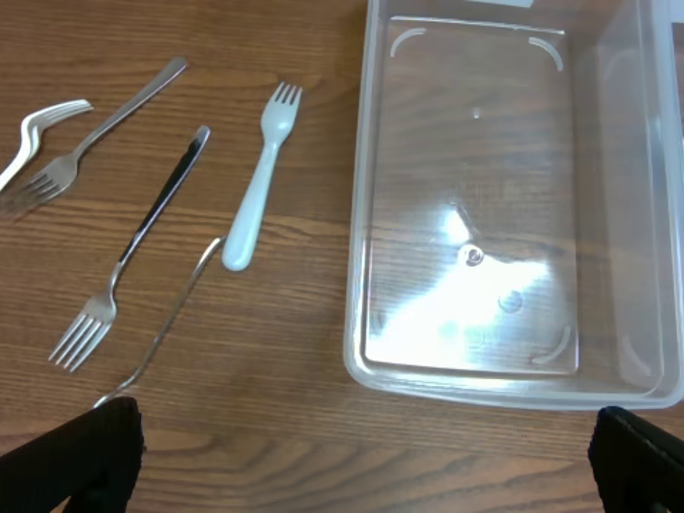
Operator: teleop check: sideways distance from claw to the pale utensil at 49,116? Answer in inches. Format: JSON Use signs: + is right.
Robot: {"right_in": -9.9}
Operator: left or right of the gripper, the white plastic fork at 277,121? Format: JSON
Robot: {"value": "left"}
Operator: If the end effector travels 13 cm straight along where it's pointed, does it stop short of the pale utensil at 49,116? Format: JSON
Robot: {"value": true}
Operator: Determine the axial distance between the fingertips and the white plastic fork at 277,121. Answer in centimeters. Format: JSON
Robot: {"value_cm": 30.6}
